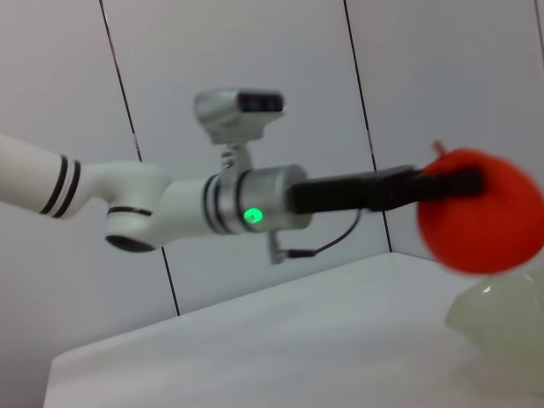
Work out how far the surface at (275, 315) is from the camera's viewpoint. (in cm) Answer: Somewhere near 77.1 cm.
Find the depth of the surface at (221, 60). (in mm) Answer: I'd estimate 872 mm.
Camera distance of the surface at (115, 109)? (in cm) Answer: Somewhere near 82.8 cm.
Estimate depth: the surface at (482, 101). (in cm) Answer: That's 68.3 cm.
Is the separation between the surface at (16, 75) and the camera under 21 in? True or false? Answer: False
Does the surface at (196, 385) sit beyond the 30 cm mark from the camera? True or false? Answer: True
